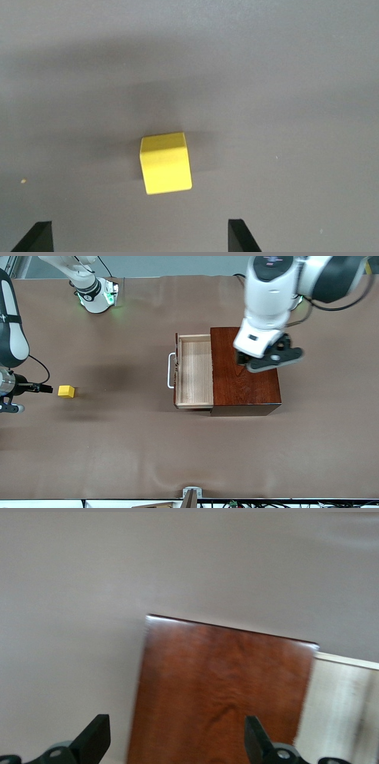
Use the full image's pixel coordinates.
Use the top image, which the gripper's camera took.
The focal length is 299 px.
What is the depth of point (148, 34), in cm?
31.6
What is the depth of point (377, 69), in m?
0.33
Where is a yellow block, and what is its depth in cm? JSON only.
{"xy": [165, 162], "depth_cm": 31.1}
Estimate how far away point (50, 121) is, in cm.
34.6
